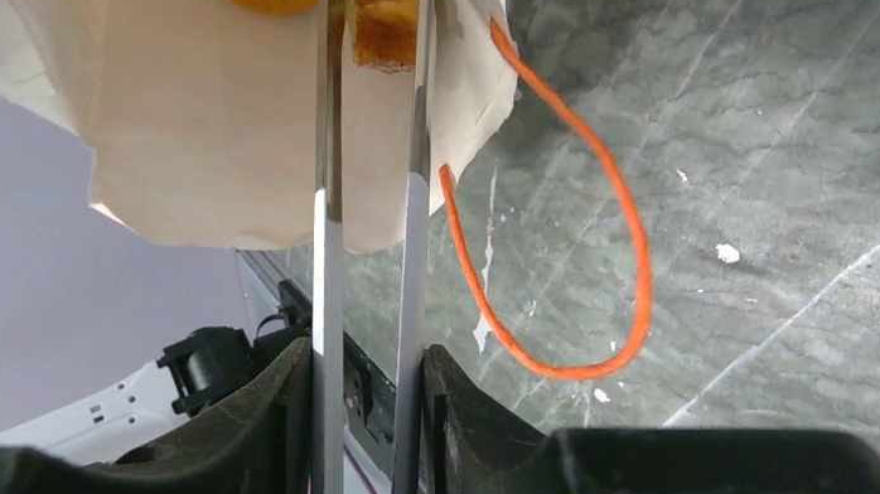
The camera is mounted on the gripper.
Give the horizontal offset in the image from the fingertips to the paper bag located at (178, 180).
Left by 3.6 inches.
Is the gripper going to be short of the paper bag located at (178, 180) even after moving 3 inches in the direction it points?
Yes.
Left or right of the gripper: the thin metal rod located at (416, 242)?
Right.
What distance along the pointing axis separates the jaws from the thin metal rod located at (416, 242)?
About 0.4 inches.
